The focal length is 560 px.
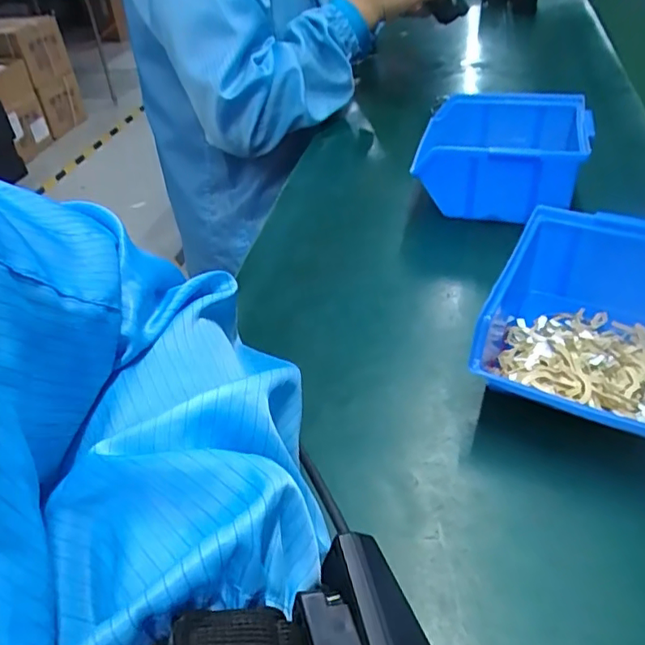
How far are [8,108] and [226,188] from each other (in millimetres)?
1036

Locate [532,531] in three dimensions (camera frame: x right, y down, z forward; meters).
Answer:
(0.101, 0.101, 0.267)

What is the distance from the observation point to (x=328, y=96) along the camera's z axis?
561mm

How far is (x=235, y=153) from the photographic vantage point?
60.0 cm

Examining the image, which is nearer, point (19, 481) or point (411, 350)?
point (19, 481)

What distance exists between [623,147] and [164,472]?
0.50 metres

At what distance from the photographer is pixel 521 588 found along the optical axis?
0.25 meters

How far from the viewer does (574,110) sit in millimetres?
448

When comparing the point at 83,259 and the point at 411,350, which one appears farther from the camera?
the point at 411,350

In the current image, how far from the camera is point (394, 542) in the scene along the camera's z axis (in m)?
0.27

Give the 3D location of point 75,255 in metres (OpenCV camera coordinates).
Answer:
(-0.103, -0.028, 0.233)

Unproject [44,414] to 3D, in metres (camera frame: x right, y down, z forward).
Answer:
(-0.105, 0.035, 0.211)

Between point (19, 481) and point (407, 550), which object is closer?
point (19, 481)

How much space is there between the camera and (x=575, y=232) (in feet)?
1.10

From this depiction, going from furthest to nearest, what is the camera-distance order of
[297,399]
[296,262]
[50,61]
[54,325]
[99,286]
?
[50,61] > [296,262] > [297,399] > [99,286] > [54,325]

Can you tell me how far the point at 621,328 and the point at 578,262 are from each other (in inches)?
1.89

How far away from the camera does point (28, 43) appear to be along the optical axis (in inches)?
41.68

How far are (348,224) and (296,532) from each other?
1.052 feet

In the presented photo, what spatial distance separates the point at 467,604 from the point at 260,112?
47.9 centimetres

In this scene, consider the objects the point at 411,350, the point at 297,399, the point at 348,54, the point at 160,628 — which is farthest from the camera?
the point at 348,54

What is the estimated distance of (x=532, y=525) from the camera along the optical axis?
270 mm

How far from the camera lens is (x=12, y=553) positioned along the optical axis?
0.532ft

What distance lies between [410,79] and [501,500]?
0.57 m
